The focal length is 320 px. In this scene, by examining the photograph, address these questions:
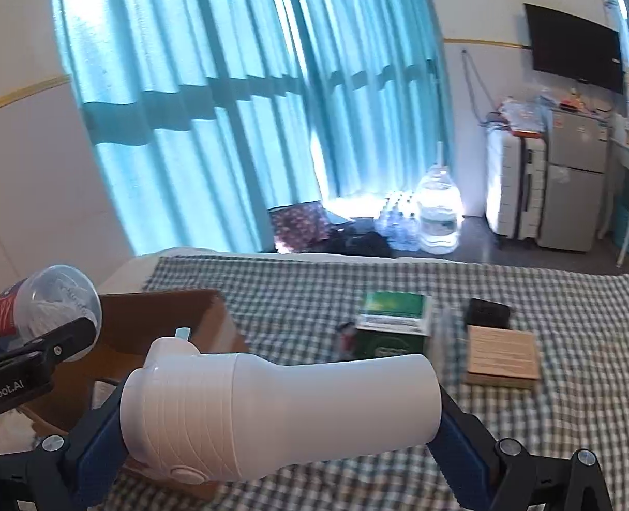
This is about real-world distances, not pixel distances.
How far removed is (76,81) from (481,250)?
1.814 m

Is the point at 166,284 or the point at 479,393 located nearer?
the point at 479,393

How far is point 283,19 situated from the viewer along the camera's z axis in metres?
1.519

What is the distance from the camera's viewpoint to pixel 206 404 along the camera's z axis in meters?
0.073

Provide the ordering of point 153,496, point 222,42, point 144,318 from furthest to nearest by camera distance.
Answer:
point 222,42 > point 144,318 > point 153,496

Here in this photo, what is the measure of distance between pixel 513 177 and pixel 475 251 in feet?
1.436

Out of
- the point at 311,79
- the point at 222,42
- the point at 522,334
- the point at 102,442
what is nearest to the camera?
the point at 102,442

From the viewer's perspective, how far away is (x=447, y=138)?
5.534 feet

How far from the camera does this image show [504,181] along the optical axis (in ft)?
4.418

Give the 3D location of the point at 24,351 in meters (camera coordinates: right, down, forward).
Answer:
(-0.144, 0.045, 0.105)

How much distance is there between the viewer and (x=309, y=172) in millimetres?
1963

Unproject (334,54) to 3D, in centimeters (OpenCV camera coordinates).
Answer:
(15.4, -123.2, 167.9)

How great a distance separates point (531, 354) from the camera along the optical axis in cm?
31.1

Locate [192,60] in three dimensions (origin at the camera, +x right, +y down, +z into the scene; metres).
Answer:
(-0.413, -0.719, 0.939)

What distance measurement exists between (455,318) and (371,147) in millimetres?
1709

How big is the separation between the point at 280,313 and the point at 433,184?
48.79 inches

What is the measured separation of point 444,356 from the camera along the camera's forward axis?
378 millimetres

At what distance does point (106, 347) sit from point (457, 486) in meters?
0.526

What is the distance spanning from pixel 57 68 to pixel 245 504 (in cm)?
91.1

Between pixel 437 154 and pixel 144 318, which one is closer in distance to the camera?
pixel 144 318

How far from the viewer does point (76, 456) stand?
0.049m

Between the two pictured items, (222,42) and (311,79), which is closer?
(222,42)

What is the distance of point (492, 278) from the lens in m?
0.463
